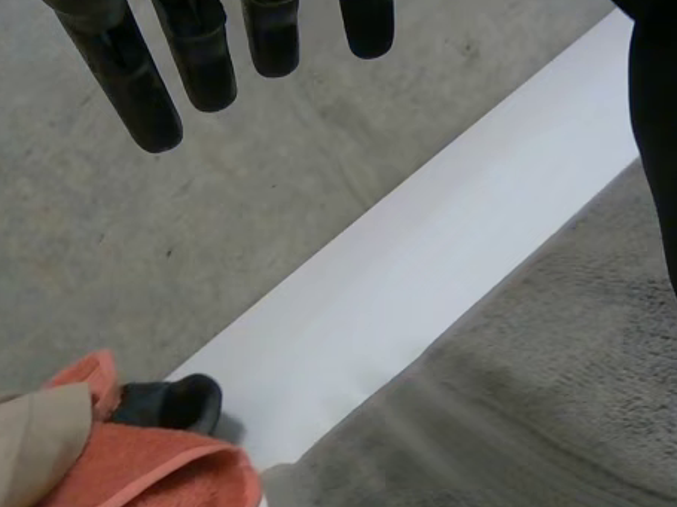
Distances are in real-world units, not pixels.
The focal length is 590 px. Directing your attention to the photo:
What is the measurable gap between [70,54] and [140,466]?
0.43 m

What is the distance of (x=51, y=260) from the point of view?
0.59m

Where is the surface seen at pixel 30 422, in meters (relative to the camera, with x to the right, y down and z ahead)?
(-0.158, 0.088, 0.309)

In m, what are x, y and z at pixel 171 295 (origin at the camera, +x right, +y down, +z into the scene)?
(-0.174, 0.044, 0.629)

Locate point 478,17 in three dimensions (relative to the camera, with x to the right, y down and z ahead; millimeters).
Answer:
(169, -285, 704)

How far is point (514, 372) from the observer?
0.27m

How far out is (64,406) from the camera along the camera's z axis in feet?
1.12

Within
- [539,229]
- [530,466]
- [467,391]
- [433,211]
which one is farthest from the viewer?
[433,211]

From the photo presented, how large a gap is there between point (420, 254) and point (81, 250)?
34.9 centimetres

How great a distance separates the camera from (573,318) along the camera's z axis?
0.888 ft

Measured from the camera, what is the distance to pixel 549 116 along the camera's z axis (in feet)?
1.77

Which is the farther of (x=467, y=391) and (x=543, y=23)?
(x=543, y=23)

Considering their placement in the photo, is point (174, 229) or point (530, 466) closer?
point (530, 466)

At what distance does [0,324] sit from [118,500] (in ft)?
1.21

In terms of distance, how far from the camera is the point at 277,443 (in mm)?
346

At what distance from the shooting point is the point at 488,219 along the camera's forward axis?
0.43m

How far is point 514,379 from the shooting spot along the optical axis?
26.1cm

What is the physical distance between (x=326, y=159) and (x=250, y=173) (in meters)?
0.09

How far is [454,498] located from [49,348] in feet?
1.64

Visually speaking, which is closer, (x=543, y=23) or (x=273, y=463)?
(x=273, y=463)

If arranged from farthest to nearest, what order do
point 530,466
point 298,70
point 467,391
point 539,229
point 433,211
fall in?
point 298,70 > point 433,211 > point 539,229 > point 467,391 > point 530,466

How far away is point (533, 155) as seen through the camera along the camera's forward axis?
477 millimetres

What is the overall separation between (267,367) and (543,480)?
0.939 ft
